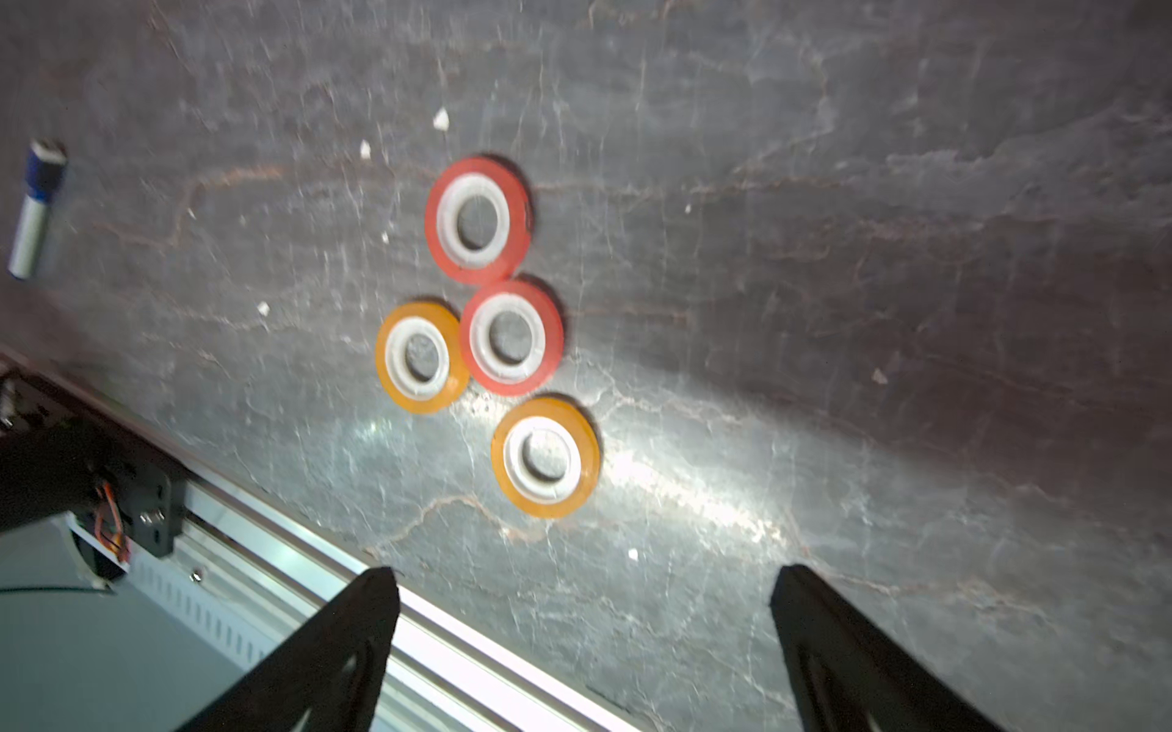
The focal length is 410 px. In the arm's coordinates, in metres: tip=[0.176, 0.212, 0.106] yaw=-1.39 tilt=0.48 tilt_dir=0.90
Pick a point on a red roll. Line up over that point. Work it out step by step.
Red roll: pixel (510, 379)
Going straight down, the gripper lands at: (651, 454)
Error right in the image ≈ -0.068 m
Error up in the image ≈ 0.030 m
Image right, in the arm's axes = (cos(yaw), sin(yaw)) = (cos(-1.39), sin(-1.39)) = (0.180, -0.984)
Image up, in the arm's axes = (-sin(yaw), cos(yaw)) = (0.984, 0.180)
Move = error right × image right + error up × image up = -0.068 × (0.180, -0.984) + 0.030 × (0.984, 0.180) = (0.017, 0.072) m
Goal = tip + move = (0.176, 0.212) + (0.017, 0.072) = (0.193, 0.284) m
Length of the move = √(0.017² + 0.072²) = 0.074 m
Lined up already (within 0.02 m)? 0.074 ≥ 0.02, so no
